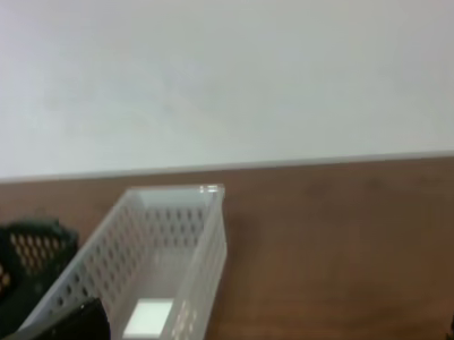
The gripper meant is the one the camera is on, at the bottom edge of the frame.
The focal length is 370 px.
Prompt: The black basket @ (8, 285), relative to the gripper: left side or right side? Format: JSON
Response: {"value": "left"}

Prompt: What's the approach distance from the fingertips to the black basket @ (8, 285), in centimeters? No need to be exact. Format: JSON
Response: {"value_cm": 26}

